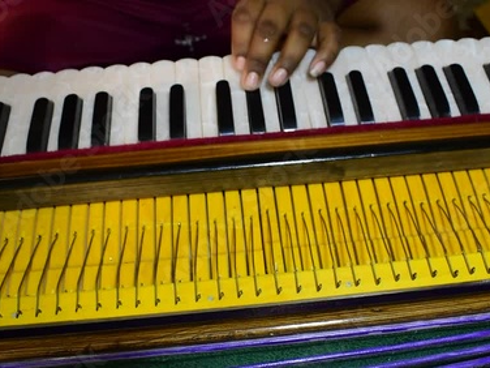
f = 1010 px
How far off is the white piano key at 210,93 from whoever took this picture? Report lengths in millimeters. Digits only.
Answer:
976
